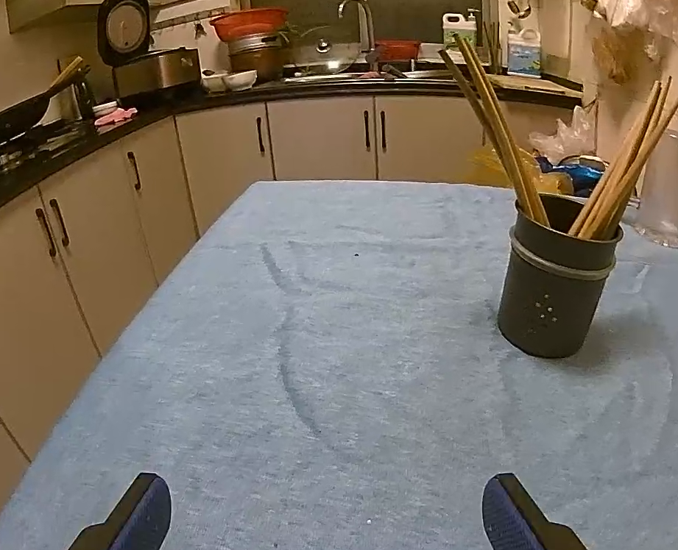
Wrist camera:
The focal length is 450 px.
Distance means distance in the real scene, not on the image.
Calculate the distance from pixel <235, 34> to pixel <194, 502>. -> I get 1870 millimeters.
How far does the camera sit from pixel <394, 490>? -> The camera is 219 millimeters from pixel <394, 490>.
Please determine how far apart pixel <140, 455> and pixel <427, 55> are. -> Close to 2048 millimeters.
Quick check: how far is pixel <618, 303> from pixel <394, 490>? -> 296 millimeters or so.
